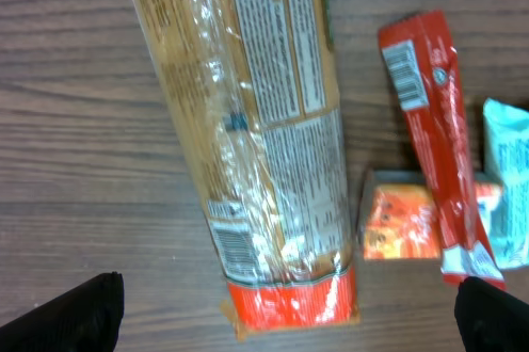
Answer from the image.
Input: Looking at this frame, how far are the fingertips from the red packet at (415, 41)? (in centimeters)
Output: 12.9 cm
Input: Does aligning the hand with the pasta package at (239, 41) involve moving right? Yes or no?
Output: no
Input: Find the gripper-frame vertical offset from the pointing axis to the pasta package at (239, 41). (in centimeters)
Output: 5.9 cm up
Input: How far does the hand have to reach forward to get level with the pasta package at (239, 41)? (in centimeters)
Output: 7.6 cm
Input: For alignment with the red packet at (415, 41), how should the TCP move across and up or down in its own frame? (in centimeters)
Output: 5.7 cm right, 5.7 cm up
